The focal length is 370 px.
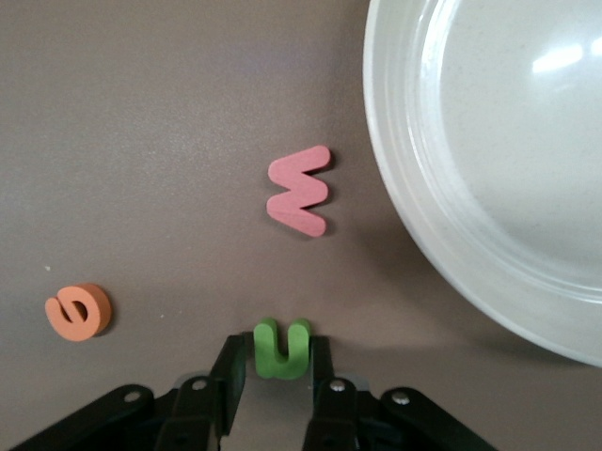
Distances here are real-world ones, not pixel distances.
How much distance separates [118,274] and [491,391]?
0.553 feet

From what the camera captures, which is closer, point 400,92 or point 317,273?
point 400,92

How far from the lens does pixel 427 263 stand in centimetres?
14.7

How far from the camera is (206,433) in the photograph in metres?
0.090

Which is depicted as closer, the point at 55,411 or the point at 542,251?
the point at 542,251

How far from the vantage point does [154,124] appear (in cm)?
15.5

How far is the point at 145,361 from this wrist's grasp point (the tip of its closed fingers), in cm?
6.3

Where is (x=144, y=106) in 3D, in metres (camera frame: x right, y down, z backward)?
(-0.068, -0.052, -0.155)

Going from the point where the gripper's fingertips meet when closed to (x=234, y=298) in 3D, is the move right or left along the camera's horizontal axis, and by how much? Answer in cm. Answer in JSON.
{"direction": "left", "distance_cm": 1.9}

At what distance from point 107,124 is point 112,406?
0.114 meters

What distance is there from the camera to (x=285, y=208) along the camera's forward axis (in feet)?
0.479

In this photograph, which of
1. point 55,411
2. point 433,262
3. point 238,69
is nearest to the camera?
point 433,262

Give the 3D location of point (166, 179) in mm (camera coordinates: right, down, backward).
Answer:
(-59, -20, -157)

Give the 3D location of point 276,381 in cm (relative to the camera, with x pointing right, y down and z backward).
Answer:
(-1.2, 6.9, -16.1)

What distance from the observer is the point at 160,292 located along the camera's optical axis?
0.163 m

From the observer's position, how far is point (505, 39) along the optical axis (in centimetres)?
13.0

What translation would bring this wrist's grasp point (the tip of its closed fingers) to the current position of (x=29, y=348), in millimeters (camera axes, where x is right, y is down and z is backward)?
(-122, -1, -11)

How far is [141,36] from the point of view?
5.98 inches

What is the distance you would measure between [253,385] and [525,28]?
0.178 metres

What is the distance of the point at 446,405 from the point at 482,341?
0.103ft

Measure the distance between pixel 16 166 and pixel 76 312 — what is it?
7.3 centimetres

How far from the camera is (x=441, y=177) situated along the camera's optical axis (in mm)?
133

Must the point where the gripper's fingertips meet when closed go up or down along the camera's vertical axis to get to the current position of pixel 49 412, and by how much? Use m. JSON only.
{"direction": "down", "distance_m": 0.031}

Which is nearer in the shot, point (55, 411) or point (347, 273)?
point (347, 273)

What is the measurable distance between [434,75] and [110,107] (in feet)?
0.438

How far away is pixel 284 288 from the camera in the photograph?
15.5 cm

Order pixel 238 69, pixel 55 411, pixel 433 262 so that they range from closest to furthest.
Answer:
pixel 433 262
pixel 238 69
pixel 55 411
